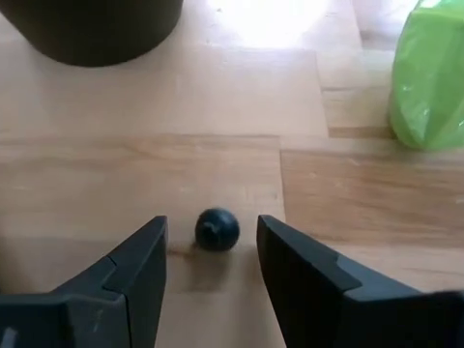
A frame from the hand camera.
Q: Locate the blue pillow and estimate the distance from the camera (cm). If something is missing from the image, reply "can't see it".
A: can't see it
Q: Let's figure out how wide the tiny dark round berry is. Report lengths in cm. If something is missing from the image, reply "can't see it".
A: About 1.5 cm across.
